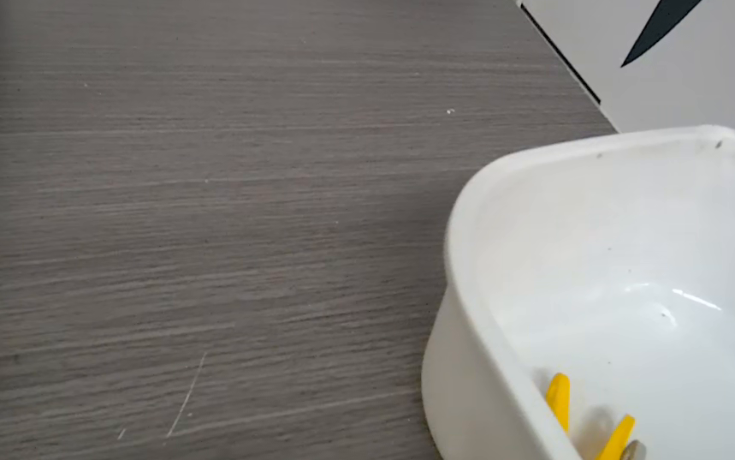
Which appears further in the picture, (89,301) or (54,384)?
(89,301)

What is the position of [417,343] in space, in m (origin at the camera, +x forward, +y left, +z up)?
(0.199, -0.017, -0.037)

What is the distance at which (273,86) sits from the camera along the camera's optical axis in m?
0.280

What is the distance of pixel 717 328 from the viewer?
21.7 cm

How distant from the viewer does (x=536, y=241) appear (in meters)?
0.188

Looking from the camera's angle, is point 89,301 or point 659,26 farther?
point 659,26

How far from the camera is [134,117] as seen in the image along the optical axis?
0.241 m

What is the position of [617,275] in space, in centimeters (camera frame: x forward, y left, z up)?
(21.4, -9.0, -1.6)

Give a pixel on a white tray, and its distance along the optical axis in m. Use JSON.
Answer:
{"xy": [568, 167], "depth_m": 0.183}

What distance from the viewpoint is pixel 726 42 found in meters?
0.336

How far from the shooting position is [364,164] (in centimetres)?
25.7

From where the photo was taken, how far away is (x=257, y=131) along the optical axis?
254 millimetres

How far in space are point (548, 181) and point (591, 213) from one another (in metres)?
0.027

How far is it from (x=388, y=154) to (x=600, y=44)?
22.9 centimetres

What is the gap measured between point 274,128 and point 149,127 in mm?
53

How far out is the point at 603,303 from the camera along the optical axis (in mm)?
214

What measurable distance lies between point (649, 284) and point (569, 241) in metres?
0.046

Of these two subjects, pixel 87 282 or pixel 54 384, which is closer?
pixel 54 384
